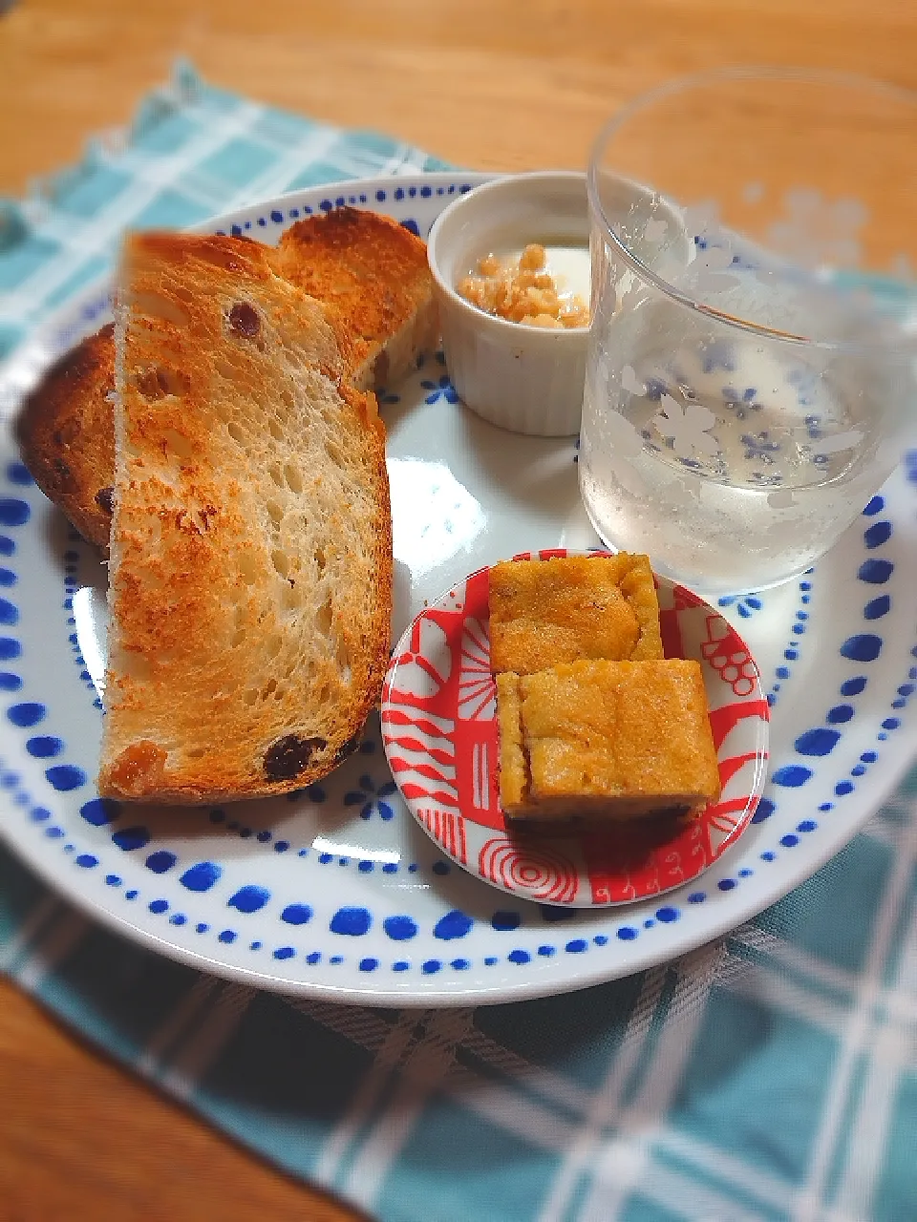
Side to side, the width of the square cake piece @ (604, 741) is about 4 centimetres.
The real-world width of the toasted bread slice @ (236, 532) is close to 6 centimetres.
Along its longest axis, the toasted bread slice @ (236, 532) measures 13 centimetres.
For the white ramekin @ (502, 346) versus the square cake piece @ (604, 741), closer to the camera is the square cake piece.
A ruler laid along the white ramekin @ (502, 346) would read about 7 centimetres.
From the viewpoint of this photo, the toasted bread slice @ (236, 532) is 30 centimetres away.
